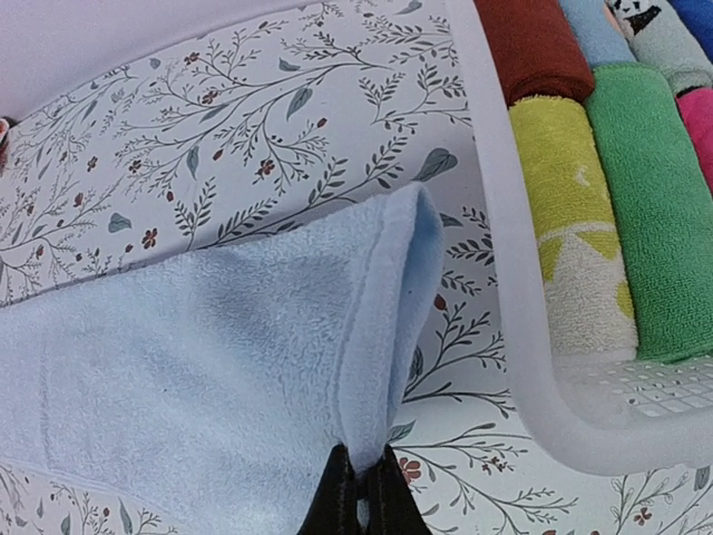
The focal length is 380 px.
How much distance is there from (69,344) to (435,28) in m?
0.400

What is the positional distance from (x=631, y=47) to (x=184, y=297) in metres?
0.333

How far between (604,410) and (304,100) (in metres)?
0.269

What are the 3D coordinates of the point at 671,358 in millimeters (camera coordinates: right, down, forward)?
(127, 38, 114)

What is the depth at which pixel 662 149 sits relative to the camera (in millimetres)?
133

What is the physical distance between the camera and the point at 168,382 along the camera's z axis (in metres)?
0.217

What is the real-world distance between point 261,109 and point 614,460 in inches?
11.89

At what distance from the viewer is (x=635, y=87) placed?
144mm

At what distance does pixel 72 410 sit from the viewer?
23.3 centimetres

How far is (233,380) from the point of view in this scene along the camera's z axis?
0.199 m

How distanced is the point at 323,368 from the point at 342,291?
3.9cm

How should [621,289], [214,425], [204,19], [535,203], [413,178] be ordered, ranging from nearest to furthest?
[621,289]
[535,203]
[214,425]
[413,178]
[204,19]

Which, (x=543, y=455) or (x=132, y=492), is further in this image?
(x=132, y=492)

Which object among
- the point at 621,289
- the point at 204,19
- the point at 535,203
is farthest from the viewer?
the point at 204,19

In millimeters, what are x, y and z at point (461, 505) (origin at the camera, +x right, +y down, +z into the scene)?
(57, 132, 175)

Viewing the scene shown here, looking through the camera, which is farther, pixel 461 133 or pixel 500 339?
pixel 461 133

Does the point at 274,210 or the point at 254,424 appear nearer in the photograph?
the point at 254,424

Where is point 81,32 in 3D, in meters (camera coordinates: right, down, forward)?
(-0.330, -0.276, 0.309)

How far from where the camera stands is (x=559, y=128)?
15.4cm

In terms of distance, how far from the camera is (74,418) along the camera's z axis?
0.231 metres

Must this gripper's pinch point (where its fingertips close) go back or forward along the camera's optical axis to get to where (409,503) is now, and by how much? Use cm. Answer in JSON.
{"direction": "back", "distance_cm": 2.9}

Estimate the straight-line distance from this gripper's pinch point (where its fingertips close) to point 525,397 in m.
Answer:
0.048

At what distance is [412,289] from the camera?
6.56 inches

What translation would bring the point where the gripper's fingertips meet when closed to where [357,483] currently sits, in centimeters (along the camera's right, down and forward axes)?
(-0.2, -0.1, -1.3)

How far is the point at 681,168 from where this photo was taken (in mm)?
130

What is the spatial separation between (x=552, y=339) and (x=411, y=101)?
18.7cm

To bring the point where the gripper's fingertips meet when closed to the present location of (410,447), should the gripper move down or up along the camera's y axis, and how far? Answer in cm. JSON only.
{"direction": "down", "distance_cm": 4.7}
